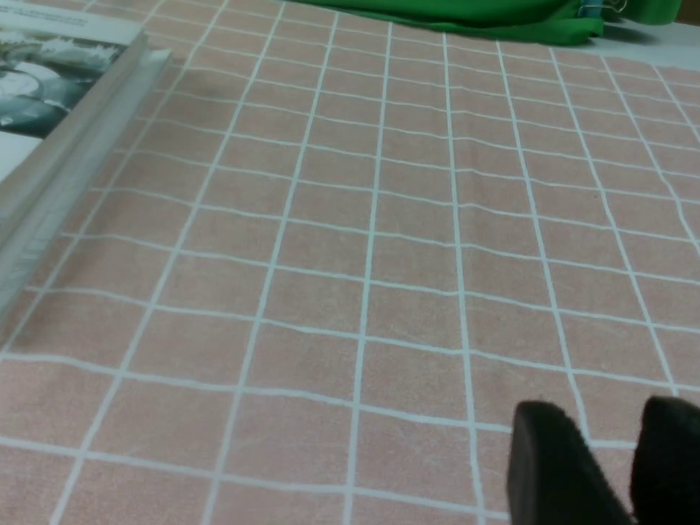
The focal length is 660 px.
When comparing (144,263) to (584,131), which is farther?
(584,131)

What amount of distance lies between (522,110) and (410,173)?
0.15 m

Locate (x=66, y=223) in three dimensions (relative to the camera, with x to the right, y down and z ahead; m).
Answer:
(-0.148, -0.020, 0.349)

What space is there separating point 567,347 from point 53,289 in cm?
24.8

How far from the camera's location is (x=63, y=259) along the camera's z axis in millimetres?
329

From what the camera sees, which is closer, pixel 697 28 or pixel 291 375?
pixel 291 375

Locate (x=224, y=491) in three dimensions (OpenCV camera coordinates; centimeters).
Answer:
(-4.6, 8.4, 24.3)

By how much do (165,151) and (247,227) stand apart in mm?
92

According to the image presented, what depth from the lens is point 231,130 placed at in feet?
1.48

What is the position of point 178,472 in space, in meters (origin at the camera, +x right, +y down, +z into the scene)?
(-0.064, 0.078, 0.247)

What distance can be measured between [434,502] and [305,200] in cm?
20.4

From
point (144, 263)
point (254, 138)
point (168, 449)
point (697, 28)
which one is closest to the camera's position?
point (168, 449)

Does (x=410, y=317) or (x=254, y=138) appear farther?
(x=254, y=138)

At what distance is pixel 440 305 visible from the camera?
1.107 feet

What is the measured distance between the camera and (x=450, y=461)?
0.865 feet

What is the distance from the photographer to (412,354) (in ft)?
1.01

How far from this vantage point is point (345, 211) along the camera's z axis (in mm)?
392

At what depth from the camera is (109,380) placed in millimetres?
276

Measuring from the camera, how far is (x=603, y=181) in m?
0.46

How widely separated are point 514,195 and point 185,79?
25.8 cm

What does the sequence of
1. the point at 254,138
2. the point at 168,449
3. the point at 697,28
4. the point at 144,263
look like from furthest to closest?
the point at 697,28
the point at 254,138
the point at 144,263
the point at 168,449

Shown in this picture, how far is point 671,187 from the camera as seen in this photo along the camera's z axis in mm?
460

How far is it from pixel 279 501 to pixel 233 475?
0.02m
